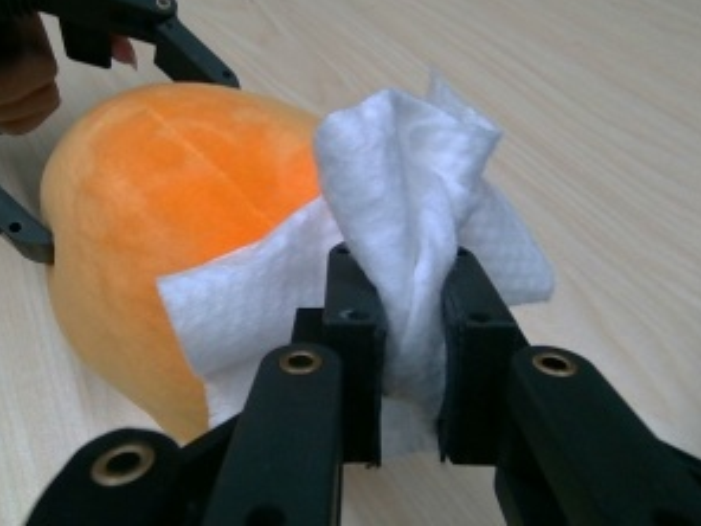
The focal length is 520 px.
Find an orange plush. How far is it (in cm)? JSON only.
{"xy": [181, 171], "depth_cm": 12.1}
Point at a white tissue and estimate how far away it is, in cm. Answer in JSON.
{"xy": [410, 204], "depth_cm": 9.2}
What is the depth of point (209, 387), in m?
0.11
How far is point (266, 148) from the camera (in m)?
0.13
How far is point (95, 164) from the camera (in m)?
0.14
